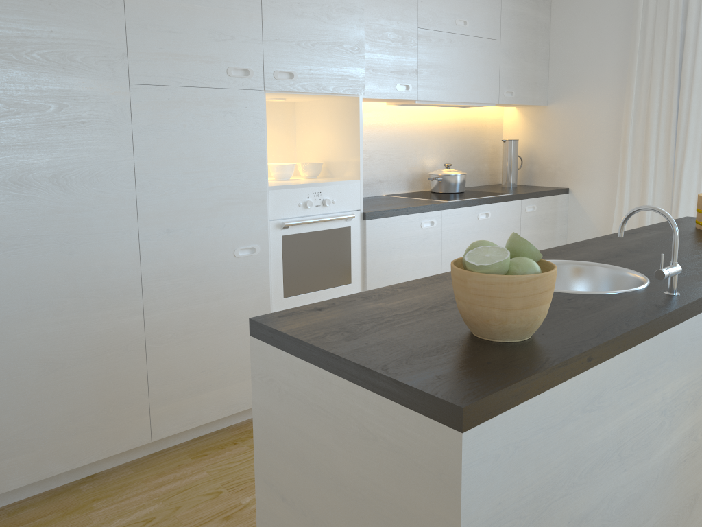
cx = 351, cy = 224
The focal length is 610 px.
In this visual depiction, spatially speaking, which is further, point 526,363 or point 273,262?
point 273,262

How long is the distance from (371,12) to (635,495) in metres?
2.69

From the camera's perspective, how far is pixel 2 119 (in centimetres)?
204

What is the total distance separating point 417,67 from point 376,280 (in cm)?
129

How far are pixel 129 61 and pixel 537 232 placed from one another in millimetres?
2969

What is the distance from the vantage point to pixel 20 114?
6.81 ft

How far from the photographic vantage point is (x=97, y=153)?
2253mm

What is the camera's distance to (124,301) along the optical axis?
7.81ft

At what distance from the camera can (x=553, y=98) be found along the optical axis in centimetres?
447

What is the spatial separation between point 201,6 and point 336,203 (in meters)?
1.11

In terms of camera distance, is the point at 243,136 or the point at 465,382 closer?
the point at 465,382

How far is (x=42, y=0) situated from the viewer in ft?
6.84

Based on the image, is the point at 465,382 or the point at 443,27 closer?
the point at 465,382

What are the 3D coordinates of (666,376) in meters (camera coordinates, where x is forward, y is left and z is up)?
(1.38, -0.72, -0.34)

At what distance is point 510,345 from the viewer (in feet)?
3.78

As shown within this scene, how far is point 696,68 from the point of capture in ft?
11.9

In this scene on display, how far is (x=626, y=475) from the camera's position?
50.9 inches

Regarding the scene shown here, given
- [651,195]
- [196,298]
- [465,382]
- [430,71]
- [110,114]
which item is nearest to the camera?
[465,382]

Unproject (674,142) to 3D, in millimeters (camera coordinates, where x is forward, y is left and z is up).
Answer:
(3784, -2020, 516)

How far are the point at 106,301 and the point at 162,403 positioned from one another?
515 mm

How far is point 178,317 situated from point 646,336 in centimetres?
184

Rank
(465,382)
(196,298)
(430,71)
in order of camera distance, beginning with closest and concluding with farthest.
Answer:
(465,382) < (196,298) < (430,71)

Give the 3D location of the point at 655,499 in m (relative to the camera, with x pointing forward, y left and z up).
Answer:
(1.41, -0.71, -0.64)
